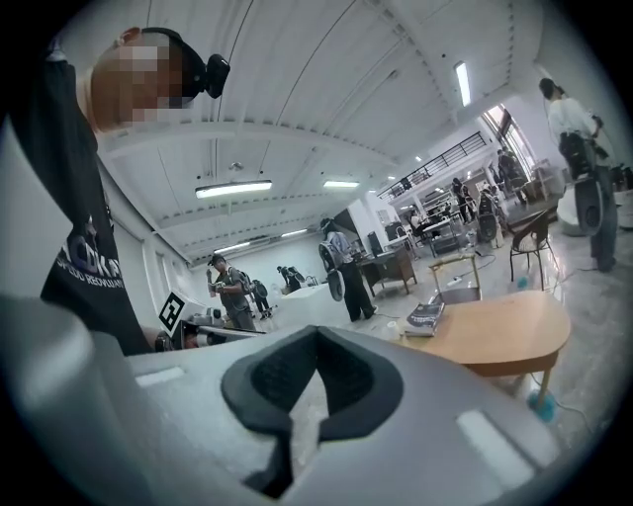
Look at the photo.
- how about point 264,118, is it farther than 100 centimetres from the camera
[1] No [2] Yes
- 2
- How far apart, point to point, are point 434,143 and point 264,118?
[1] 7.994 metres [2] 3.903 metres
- 2
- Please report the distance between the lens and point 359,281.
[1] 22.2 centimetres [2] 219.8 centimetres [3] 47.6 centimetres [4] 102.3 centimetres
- 2
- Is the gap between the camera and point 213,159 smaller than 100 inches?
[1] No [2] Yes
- 2
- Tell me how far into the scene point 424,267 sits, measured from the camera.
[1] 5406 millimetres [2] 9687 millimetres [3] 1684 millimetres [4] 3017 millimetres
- 4
